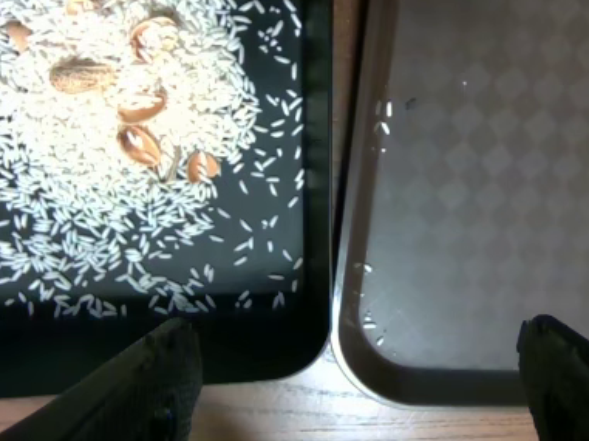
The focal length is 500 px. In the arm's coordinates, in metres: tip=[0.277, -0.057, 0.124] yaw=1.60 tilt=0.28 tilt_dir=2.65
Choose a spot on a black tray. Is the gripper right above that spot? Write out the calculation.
Black tray: pixel (20, 356)
Spot straight below the gripper: (312, 180)
Error right in the picture ~ -0.124 m
Error up in the picture ~ -0.070 m
Picture right, in the arm's axes = (cos(yaw), sin(yaw)) = (cos(1.60), sin(1.60)) = (-0.029, 1.000)
Picture up, in the arm's axes = (-sin(yaw), cos(yaw)) = (-1.000, -0.029)
Move = error right * picture right + error up * picture up = -0.124 * (-0.029, 1.000) + (-0.070) * (-1.000, -0.029) = (0.074, -0.122) m
New position = tip + move = (0.277, -0.057) + (0.074, -0.122) = (0.351, -0.179) m
Distance to move = sqrt(0.074**2 + (-0.122)**2) = 0.143 m
Lined up (within 0.02 m)? 0.143 >= 0.02, so no
